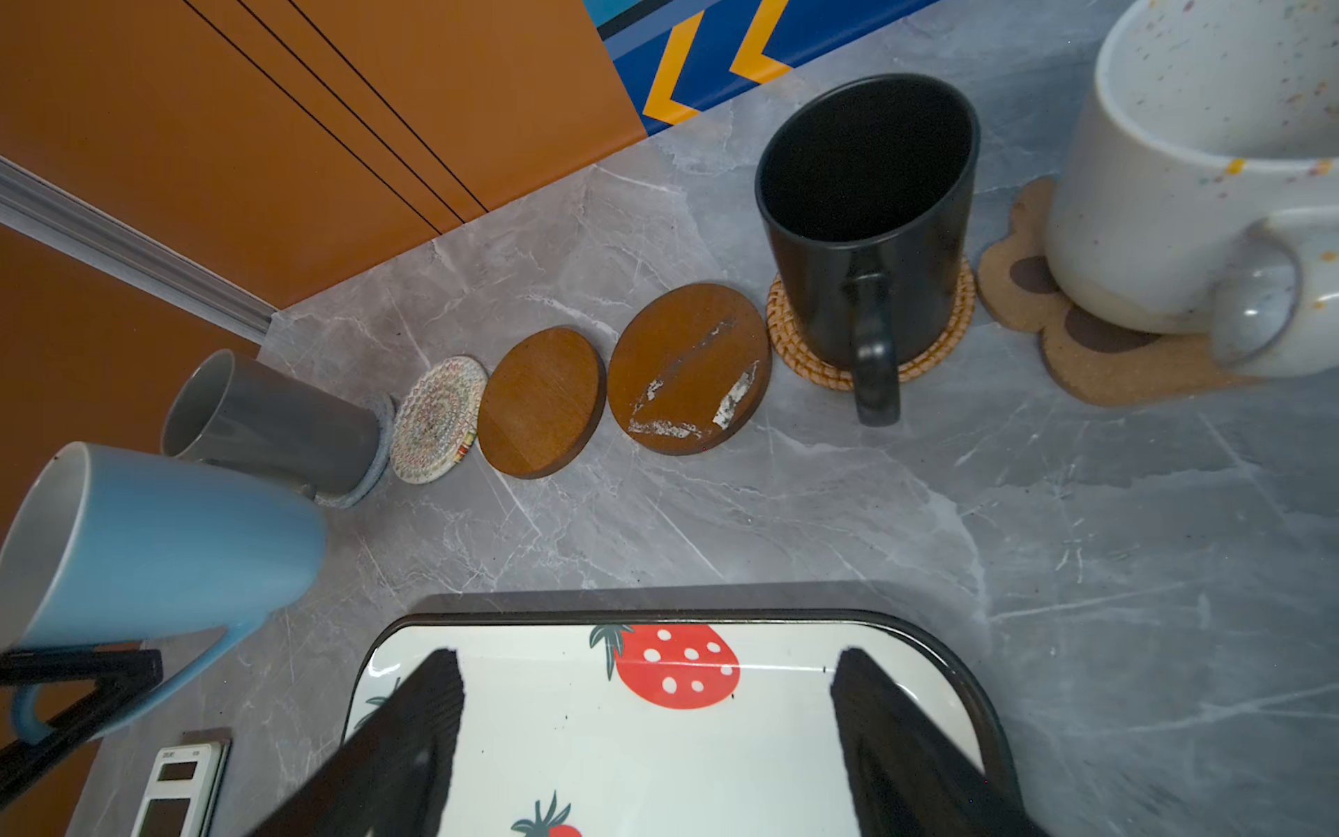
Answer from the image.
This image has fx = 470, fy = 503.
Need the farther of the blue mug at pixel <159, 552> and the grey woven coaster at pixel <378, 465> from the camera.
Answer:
The grey woven coaster
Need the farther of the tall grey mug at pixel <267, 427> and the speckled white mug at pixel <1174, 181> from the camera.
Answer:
The tall grey mug
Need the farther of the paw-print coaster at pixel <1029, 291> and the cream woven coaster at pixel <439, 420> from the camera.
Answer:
The cream woven coaster
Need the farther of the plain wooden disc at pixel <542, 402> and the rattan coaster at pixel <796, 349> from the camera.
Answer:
The plain wooden disc
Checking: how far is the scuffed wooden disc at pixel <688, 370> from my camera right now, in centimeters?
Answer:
Approximately 29.1 cm
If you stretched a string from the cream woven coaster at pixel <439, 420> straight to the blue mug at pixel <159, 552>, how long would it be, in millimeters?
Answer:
Approximately 195 mm
